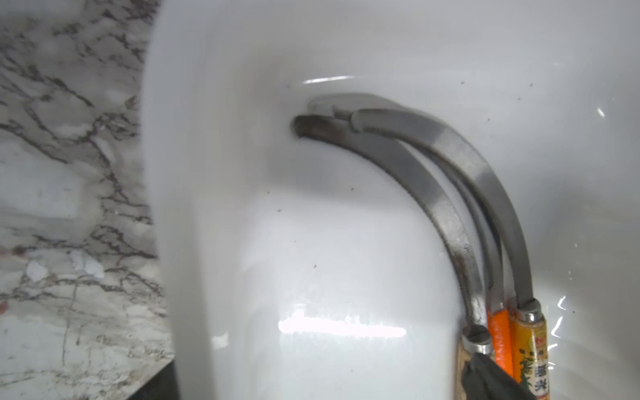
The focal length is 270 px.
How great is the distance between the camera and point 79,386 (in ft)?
0.413

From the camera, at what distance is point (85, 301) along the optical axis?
0.120 meters

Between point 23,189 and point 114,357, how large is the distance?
0.078 meters

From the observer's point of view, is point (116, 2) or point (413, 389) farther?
point (413, 389)

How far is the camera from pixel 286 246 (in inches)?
4.94

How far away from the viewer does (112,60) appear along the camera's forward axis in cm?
10.9

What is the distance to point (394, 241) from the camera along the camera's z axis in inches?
5.00

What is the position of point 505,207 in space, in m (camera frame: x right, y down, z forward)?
(0.082, 0.003, 0.118)

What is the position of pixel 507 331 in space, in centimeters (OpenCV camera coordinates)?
(9.7, 6.4, 13.6)

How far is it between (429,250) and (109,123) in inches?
5.84

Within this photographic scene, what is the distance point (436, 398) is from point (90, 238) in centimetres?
19.2

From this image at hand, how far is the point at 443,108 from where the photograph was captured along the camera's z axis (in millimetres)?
111

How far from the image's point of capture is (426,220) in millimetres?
125

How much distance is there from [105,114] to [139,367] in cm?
11.1

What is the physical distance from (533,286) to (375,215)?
96mm

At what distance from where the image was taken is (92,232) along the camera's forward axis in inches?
4.59

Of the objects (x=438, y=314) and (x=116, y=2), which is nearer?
(x=116, y=2)

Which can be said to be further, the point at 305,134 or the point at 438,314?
the point at 438,314

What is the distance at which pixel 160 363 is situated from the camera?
13.3 cm

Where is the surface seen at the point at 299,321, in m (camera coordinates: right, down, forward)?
(-0.010, 0.057, 0.133)

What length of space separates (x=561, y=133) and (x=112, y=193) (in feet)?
0.636
